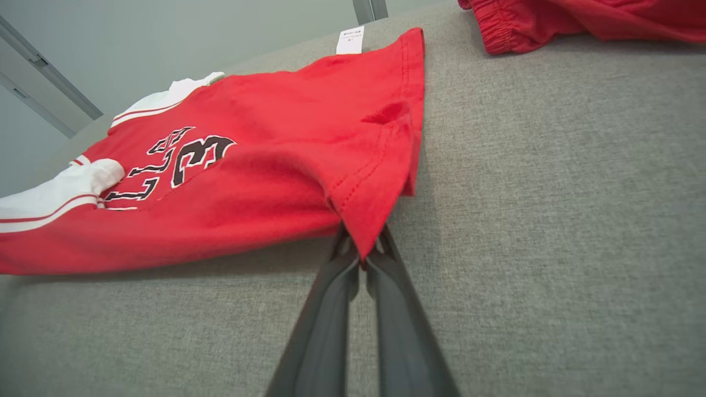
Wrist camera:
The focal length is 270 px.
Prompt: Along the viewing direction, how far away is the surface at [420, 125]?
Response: 169 millimeters

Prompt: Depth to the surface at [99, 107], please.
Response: 827 millimeters

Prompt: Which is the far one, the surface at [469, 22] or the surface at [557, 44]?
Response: the surface at [469, 22]

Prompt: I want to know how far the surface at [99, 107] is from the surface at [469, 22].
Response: 1085 millimeters

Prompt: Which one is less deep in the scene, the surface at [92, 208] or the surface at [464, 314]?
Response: the surface at [464, 314]

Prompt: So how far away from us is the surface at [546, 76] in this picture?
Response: 170 millimeters

